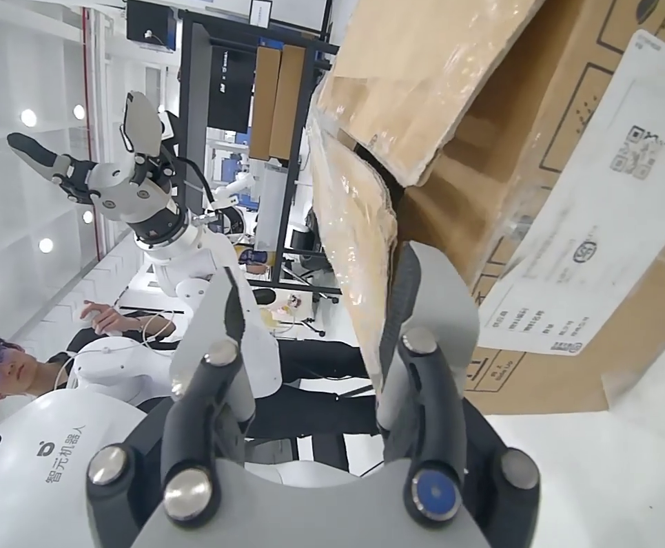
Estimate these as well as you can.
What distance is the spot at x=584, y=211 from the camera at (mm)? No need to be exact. ~123 mm
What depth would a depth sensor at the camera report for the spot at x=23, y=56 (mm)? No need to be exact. ~3199 mm
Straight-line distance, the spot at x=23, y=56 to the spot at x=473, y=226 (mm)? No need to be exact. ~5150 mm
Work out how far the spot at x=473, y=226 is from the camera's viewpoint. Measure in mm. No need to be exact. ~131 mm
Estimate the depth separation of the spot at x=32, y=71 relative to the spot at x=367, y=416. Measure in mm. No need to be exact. ~2300 mm
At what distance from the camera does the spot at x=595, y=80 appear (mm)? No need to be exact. ~95 mm
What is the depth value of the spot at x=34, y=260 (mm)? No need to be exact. ~3781 mm
